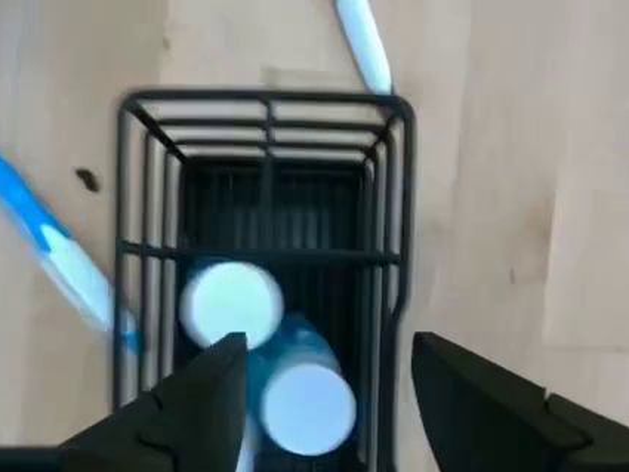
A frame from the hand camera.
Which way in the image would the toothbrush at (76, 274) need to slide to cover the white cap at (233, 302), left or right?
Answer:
Right
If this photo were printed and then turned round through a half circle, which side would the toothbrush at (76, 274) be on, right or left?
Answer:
Right
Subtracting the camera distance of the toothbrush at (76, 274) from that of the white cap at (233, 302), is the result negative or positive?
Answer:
Negative
